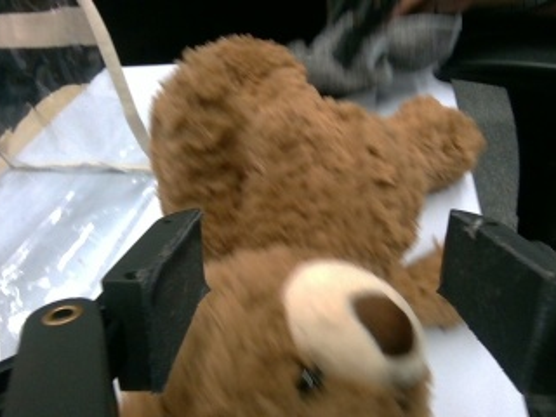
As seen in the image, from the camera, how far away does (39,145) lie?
16.17 inches

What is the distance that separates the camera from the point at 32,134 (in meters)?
0.40

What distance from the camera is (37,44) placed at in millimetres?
315

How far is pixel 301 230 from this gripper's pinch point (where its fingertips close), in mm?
81

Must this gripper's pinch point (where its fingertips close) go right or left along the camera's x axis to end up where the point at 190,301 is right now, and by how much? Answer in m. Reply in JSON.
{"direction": "left", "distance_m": 0.035}

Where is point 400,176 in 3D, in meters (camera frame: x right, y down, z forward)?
(0.072, -0.019, 0.218)

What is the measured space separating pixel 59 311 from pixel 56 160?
419 mm

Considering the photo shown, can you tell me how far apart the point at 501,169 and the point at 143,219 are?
1211 millimetres

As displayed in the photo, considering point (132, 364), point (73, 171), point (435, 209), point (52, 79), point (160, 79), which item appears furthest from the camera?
point (160, 79)

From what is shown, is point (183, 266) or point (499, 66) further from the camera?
point (499, 66)

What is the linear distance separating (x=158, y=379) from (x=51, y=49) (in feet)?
1.09

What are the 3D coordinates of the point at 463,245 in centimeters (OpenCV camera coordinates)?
(4.6, 0.9, 9.2)

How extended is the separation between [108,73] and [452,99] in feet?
1.10

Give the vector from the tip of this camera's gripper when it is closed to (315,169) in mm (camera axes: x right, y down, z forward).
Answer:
(7, -28, 86)

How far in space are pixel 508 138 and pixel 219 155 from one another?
1.39 meters

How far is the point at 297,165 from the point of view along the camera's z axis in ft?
0.66

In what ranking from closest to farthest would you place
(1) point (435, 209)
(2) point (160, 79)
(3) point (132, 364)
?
(3) point (132, 364), (1) point (435, 209), (2) point (160, 79)

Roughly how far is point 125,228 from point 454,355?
0.921 ft

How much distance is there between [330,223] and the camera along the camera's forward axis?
0.642 feet

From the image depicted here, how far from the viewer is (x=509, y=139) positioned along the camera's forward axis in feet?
4.21

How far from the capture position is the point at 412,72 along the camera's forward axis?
0.39 metres

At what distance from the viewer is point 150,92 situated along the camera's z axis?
509 millimetres

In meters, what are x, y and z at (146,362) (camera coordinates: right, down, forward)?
(-0.024, 0.028, 0.070)

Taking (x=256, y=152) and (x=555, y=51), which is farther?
(x=555, y=51)

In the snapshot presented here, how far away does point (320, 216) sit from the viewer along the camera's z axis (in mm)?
196

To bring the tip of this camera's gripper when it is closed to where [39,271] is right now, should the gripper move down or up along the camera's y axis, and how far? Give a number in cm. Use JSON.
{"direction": "down", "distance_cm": 4.6}

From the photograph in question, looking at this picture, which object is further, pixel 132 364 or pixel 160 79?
pixel 160 79
